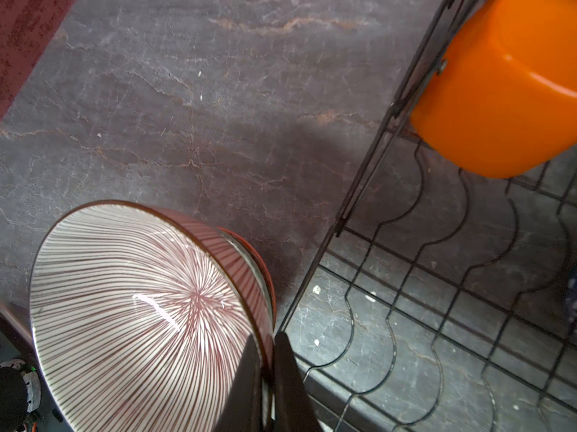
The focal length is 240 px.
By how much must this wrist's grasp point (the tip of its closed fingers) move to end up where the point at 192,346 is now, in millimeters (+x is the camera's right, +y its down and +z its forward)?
(-44, 18, 34)

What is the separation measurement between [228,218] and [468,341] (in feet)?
0.753

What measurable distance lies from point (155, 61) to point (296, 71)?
0.575ft

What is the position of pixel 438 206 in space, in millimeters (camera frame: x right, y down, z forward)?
(131, -9, 230)

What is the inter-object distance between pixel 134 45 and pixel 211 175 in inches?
7.81

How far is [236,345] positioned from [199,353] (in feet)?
0.077

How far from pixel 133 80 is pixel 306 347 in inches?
13.55

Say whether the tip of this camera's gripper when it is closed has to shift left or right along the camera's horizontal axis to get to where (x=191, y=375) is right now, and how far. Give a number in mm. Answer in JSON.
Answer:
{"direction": "left", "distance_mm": 42}

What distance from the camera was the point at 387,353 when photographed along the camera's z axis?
0.722 feet

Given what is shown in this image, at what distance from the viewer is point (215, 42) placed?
0.276 m

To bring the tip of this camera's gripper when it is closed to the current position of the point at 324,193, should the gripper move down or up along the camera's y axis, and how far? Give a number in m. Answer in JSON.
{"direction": "up", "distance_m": 0.070}

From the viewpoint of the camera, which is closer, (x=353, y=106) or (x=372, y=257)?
(x=372, y=257)

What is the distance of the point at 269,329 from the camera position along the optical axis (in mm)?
84

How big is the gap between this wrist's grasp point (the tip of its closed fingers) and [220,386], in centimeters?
4.6

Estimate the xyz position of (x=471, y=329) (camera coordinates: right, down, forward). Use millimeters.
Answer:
(147, 86, 216)

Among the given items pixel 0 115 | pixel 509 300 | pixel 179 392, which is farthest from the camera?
pixel 0 115

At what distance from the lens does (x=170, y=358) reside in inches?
5.01

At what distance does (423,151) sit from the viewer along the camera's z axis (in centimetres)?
23.9

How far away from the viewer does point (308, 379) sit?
0.222m

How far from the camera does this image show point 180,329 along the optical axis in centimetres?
13.2

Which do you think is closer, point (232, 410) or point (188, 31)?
point (232, 410)

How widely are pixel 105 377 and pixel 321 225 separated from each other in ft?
0.617

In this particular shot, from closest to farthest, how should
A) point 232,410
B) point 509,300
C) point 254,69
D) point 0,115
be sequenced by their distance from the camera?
point 232,410, point 509,300, point 254,69, point 0,115

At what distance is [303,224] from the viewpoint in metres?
0.241

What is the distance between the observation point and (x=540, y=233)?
21.9cm

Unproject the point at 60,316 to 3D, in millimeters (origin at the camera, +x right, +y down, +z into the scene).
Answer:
(-109, 45, 106)

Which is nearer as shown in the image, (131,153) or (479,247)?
(479,247)
